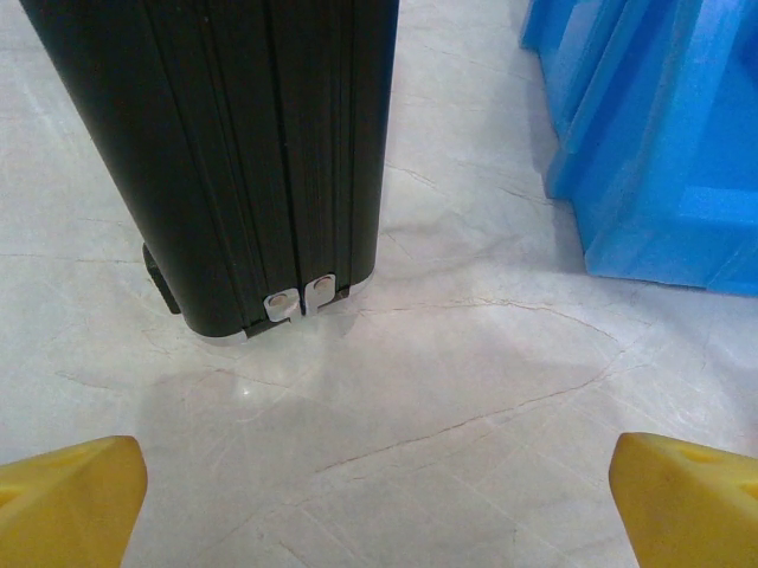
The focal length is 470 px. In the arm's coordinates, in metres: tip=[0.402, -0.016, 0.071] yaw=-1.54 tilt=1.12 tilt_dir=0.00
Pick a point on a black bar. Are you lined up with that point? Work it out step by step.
Black bar: at (249, 154)
Spot straight below the gripper: (363, 518)
Gap right in the image ~ -0.028 m
Gap up in the image ~ 0.051 m
Image right, in the arm's axes = (cos(yaw), sin(yaw)) = (cos(-1.54), sin(-1.54)) = (0.031, -1.000)
Image up, in the arm's axes = (-sin(yaw), cos(yaw)) = (1.000, 0.031)
Move = gap right * image right + gap up * image up = -0.028 * (0.031, -1.000) + 0.051 * (1.000, 0.031) = (0.050, 0.030) m
Target = tip + move = (0.402, -0.016) + (0.050, 0.030) = (0.452, 0.014) m
Distance to move = sqrt(0.050**2 + 0.030**2) = 0.058 m
Lined up (within 0.02 m)? 0.058 >= 0.02, so no
